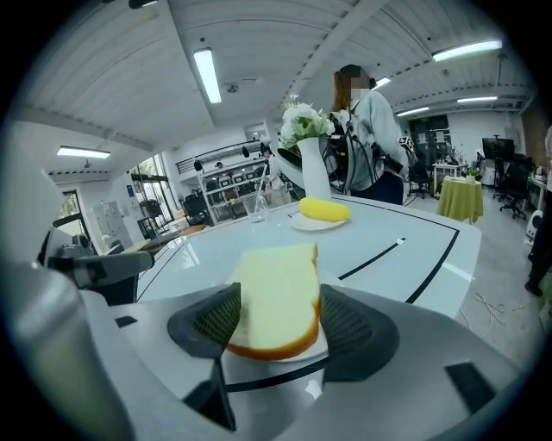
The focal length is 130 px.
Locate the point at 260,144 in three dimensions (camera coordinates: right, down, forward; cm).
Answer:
(-45.7, -201.5, 306.4)

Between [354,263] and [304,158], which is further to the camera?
[304,158]

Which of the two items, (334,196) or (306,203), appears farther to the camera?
(334,196)

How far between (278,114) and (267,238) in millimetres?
4357

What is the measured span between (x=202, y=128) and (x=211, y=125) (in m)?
0.345

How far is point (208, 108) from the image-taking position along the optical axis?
2112 millimetres

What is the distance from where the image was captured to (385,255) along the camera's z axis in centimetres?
16.3

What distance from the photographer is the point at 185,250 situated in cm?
38.5

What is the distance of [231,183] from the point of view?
3.131 metres

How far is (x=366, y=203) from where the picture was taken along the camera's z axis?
0.375m

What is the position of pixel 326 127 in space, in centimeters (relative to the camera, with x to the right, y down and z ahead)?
(15.4, -30.0, 34.3)

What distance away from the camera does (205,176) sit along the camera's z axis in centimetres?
285.8

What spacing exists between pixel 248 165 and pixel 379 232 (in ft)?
11.315

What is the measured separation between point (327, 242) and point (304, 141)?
1.092 ft

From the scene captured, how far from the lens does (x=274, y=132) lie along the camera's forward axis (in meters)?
3.395

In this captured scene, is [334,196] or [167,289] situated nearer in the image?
[167,289]

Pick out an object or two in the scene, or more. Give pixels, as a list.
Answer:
- bread (276, 285)
- plate (304, 356)

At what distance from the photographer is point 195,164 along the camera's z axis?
2.551 metres
